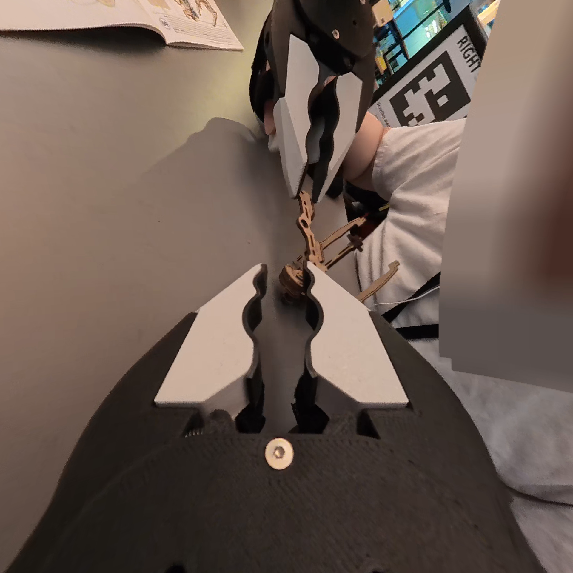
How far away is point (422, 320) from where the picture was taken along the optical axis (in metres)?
0.31

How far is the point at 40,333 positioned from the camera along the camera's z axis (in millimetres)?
94

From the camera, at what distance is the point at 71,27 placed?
136 millimetres

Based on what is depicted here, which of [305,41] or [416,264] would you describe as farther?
[416,264]

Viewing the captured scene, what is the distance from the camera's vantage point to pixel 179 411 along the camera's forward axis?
0.06 m

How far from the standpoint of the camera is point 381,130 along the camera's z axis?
1.321 feet

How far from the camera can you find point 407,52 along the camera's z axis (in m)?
4.57

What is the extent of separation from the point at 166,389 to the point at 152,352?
0.66 inches

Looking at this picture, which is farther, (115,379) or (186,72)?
(186,72)

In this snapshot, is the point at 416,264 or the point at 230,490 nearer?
the point at 230,490

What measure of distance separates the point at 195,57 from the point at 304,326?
27.3cm

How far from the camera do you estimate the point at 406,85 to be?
26.36 inches

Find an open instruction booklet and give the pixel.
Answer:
[186,28]

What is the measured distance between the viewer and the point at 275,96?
169 millimetres

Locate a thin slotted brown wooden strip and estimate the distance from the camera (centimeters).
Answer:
[307, 226], 17.7 centimeters

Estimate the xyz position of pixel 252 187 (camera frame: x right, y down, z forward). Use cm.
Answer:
(-3.3, -9.6, 23.3)

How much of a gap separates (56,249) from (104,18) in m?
0.16

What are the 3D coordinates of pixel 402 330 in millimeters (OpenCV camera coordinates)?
(149, 56, 308)

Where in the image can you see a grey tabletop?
(93, 186)

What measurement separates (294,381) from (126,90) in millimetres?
236
